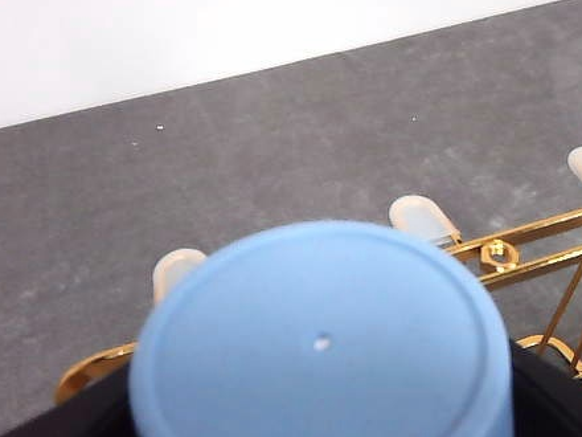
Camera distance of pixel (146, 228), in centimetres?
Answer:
44.1
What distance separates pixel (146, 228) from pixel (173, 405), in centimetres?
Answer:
36.6
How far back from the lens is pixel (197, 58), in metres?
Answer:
0.565
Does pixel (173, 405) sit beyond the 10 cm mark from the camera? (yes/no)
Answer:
No.
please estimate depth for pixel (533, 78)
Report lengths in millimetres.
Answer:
561
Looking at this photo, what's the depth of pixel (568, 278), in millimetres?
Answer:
389
